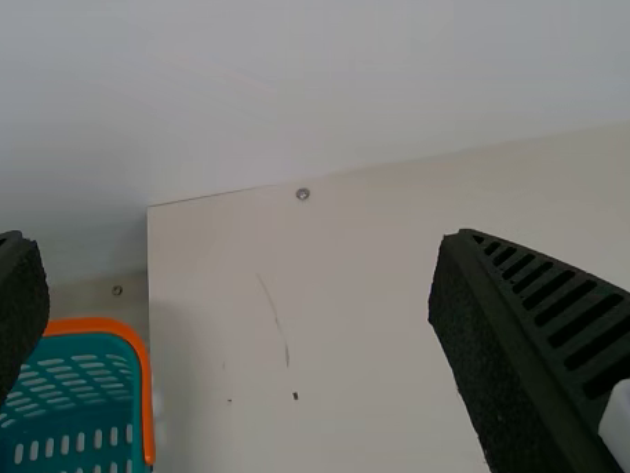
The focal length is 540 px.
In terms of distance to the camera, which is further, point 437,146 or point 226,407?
point 437,146

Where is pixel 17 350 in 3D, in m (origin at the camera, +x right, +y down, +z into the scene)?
(-0.056, 0.022, 0.099)

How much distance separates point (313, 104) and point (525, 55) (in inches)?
7.69

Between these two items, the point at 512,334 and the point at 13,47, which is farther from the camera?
the point at 13,47

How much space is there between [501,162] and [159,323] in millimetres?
396

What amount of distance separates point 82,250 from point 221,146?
245 millimetres

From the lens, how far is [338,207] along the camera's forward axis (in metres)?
0.574

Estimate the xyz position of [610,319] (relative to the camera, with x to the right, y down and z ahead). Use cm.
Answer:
(4.4, 1.2, 8.5)

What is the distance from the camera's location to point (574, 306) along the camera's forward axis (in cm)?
8.9

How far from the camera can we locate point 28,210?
0.551 m

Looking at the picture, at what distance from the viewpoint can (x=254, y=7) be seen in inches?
15.32

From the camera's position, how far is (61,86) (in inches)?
16.49

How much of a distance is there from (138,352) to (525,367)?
1.346ft

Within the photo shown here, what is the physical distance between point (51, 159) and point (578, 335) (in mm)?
508

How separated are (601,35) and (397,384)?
0.357 meters

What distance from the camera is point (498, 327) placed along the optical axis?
8.9cm

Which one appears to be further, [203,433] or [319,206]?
[319,206]

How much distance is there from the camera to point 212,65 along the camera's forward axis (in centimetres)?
43.0

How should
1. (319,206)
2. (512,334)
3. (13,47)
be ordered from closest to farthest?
(512,334) < (13,47) < (319,206)

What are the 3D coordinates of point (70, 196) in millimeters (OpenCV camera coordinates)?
(-255, -42, 544)

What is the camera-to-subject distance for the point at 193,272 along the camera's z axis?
1.789 feet

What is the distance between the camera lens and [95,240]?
622 mm

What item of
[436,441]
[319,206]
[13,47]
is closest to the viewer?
[13,47]
